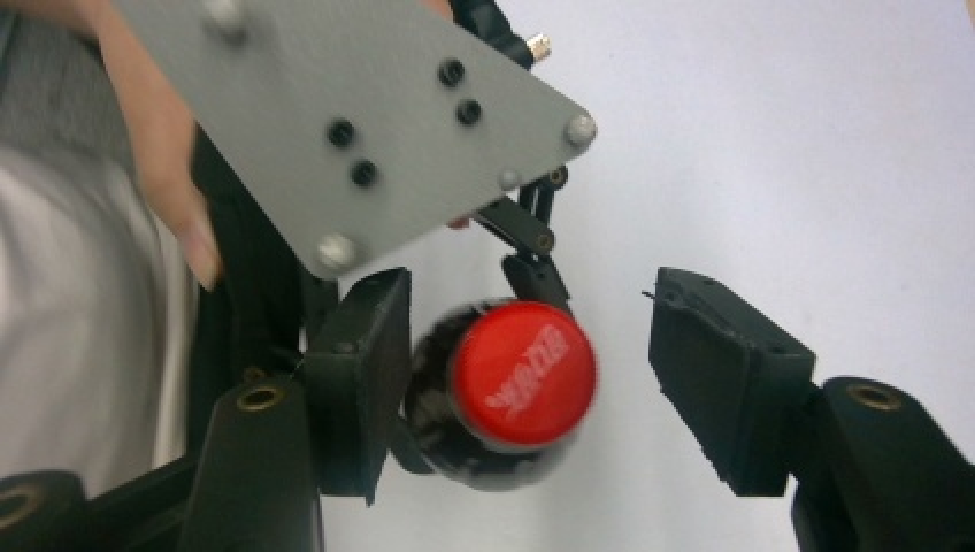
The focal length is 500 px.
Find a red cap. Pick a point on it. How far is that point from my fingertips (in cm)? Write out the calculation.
Where the fingertips would meet: at (526, 304), depth ≈ 11.2 cm
Red cap: at (523, 385), depth ≈ 11.0 cm
Forward = object depth - fingertip depth = 11.0 - 11.2 = -0.2 cm
Right of the fingertips ≈ -0.1 cm
Down from the fingertips ≈ 1.8 cm
Total distance = √(forward² + right² + down²) = √((-0.2)² + (-0.1)² + 1.8²) = 1.8 cm
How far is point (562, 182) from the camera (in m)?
0.165
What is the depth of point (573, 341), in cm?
11.3
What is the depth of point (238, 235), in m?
0.123
